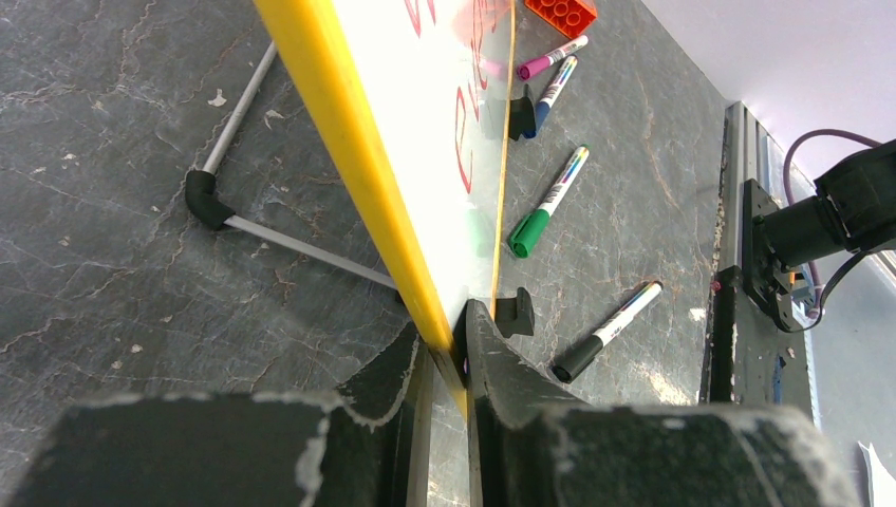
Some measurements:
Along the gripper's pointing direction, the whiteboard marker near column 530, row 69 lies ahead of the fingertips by 26.7cm.
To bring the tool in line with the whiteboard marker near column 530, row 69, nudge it right.
